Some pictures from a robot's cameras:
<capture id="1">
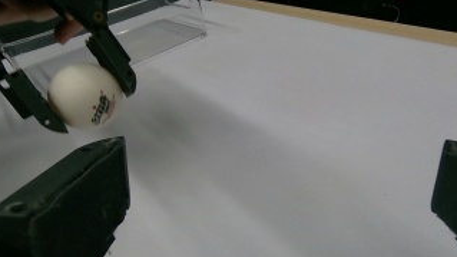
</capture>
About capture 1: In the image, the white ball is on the left.
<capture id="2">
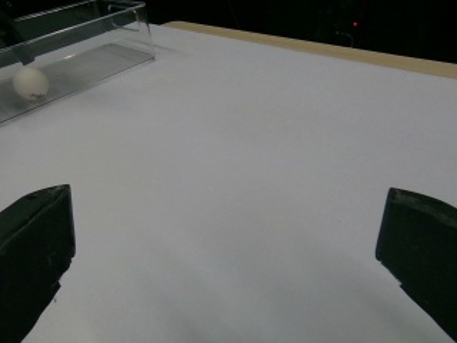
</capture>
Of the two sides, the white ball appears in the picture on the left.
